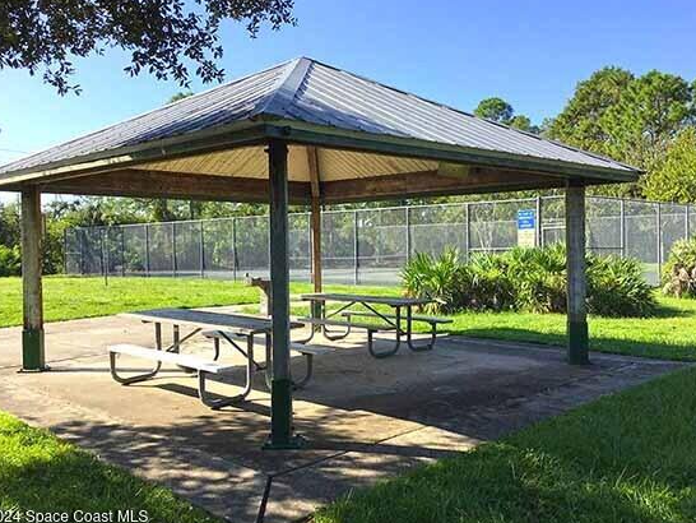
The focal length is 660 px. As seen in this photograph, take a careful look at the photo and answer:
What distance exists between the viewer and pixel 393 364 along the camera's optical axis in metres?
8.20

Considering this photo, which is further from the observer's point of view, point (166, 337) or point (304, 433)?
point (166, 337)

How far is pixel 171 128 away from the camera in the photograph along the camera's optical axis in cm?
542

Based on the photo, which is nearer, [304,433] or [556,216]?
[304,433]

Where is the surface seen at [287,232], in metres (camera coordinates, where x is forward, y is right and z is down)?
(5.10, -0.47, -0.22)

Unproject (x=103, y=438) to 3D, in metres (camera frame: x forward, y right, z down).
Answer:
(5.23, -1.92, 1.39)

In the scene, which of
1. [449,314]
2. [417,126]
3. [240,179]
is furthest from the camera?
[449,314]

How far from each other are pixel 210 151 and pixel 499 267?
32.4 feet

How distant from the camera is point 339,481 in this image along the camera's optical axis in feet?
14.0

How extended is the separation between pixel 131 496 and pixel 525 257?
1097 cm

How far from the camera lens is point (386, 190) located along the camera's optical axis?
33.8ft

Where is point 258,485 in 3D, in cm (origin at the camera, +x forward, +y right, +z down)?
(421, -57, 141)

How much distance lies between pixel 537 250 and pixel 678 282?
4.24 metres

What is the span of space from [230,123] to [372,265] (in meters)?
16.6

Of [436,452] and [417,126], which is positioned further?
[417,126]

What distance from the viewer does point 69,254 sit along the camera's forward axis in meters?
32.2

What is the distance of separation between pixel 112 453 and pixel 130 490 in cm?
86

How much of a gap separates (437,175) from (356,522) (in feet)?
21.2

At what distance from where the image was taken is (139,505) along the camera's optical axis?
12.6 ft

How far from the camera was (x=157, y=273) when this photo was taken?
28.4m

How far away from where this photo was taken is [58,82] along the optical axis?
22.9ft

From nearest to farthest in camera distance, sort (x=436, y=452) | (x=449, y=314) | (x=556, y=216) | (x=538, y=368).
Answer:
(x=436, y=452) < (x=538, y=368) < (x=449, y=314) < (x=556, y=216)

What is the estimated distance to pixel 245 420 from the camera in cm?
580
